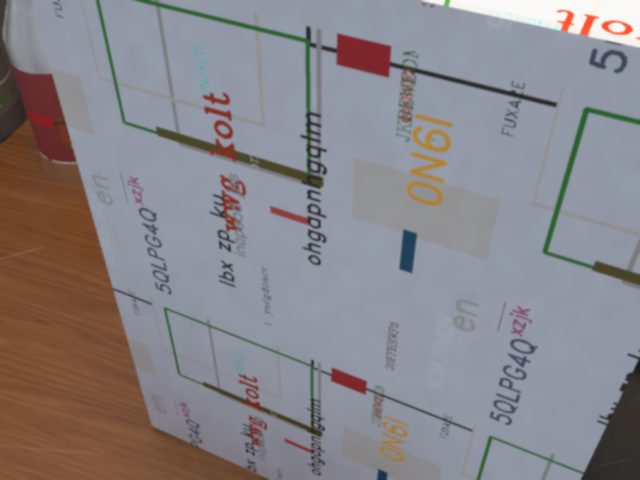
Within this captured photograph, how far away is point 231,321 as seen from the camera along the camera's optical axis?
23.4 centimetres

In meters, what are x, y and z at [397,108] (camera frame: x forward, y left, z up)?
(0.155, -0.016, 0.027)

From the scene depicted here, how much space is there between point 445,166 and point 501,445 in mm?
95

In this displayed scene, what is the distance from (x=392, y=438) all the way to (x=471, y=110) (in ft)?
0.411

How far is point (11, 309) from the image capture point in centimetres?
36.0

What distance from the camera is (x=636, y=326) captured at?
0.536ft

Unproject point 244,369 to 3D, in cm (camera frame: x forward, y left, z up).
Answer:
(25.0, 2.5, -4.3)

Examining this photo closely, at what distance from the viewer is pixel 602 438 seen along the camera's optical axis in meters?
0.311

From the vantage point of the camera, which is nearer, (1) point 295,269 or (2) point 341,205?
(2) point 341,205

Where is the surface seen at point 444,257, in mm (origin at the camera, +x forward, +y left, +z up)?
(176, -29, -4)

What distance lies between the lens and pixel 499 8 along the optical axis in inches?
5.23

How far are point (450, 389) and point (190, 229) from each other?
8.5 centimetres

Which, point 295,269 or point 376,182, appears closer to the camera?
point 376,182

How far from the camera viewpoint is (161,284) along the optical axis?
23.9 centimetres

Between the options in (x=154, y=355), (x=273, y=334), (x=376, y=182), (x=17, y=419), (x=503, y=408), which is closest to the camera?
(x=376, y=182)

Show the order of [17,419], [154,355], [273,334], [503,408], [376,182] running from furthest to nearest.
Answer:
1. [17,419]
2. [154,355]
3. [273,334]
4. [503,408]
5. [376,182]

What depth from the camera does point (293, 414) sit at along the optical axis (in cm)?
25.4

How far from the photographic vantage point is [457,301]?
0.183m

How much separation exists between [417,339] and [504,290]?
3.4 cm

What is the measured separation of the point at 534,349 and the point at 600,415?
0.082 feet

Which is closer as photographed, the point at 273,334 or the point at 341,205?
the point at 341,205

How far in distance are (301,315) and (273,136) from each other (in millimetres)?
61

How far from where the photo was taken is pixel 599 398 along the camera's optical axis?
183 mm
